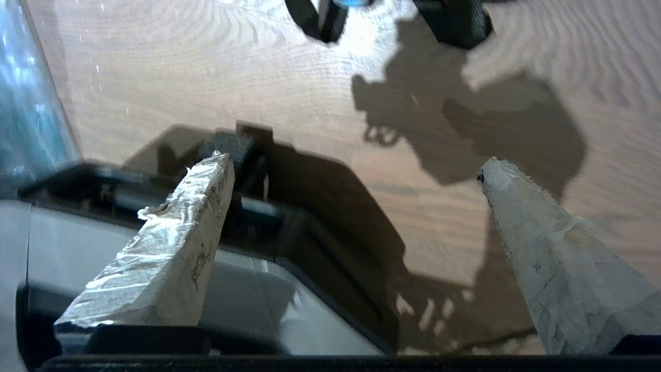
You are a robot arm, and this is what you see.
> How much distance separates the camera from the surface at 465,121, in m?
approximately 0.442 metres
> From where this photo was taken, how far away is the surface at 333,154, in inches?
approximately 19.3 inches
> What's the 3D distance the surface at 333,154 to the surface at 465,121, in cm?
approximately 18.8 centimetres
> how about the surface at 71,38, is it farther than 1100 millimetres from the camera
no
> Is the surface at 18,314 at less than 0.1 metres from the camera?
no
